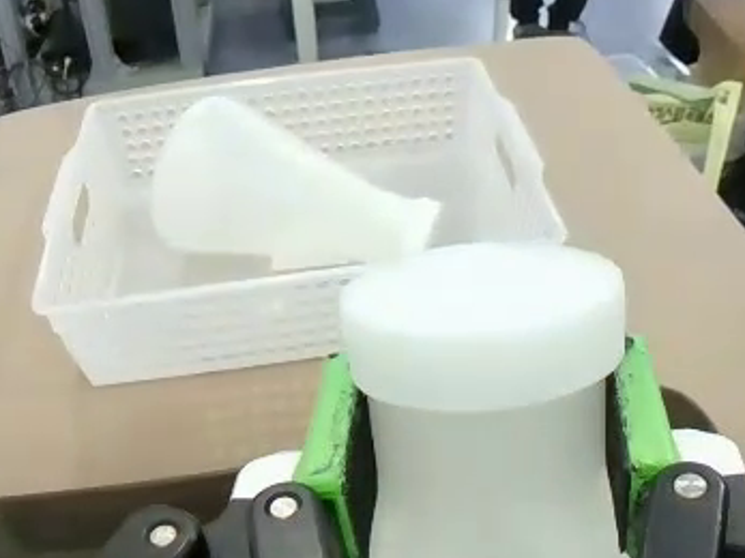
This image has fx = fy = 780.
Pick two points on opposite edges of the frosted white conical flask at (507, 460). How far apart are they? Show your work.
Physical size ≈ 3.9 cm
Endpoints: (378, 463), (604, 459)
Apparent size = √((604 - 378)² + (463 - 459)²) = 226 px
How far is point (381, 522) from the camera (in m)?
0.131
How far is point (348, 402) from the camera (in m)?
0.128
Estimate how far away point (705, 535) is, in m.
0.092
